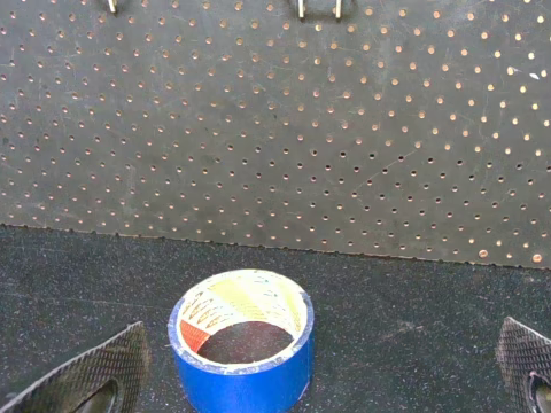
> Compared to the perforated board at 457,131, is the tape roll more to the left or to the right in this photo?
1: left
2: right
1
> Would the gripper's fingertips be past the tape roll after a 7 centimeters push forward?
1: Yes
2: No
2
